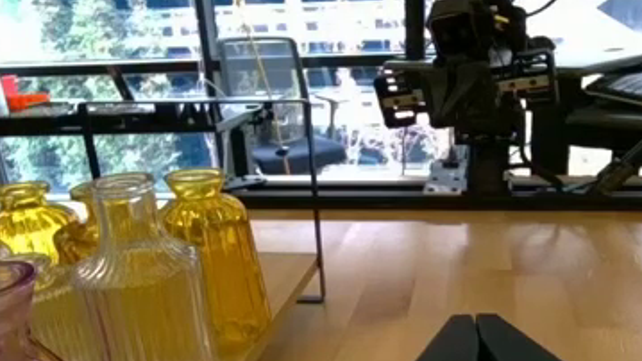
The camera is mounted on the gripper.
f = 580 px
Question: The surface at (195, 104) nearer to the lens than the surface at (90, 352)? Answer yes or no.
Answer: No.

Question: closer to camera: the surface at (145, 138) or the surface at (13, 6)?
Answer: The surface at (145, 138).

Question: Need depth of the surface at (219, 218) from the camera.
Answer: Approx. 35 cm.

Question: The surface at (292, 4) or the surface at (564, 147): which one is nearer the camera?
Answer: The surface at (564, 147).

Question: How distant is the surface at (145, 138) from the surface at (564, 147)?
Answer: Approx. 176 cm.

